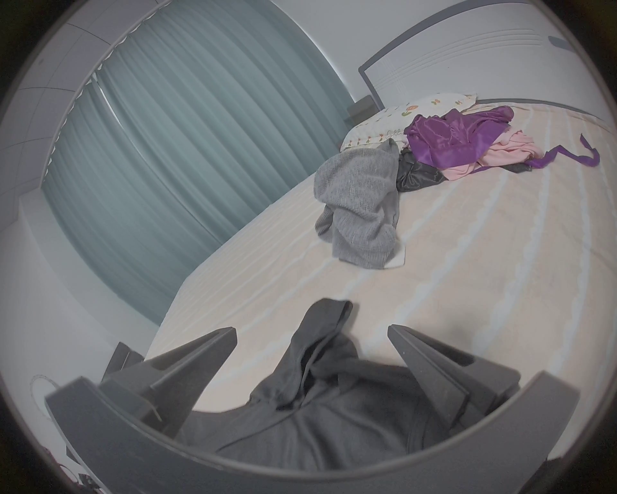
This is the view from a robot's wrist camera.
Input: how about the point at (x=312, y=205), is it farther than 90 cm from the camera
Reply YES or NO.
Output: NO
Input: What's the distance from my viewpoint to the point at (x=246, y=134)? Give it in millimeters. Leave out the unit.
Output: 1097
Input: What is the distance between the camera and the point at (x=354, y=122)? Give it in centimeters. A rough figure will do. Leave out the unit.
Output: 120
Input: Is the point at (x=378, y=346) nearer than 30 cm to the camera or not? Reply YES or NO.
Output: YES
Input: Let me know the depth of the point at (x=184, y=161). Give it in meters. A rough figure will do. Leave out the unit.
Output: 1.04
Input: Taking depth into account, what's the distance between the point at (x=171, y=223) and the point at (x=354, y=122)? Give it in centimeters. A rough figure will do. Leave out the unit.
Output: 184
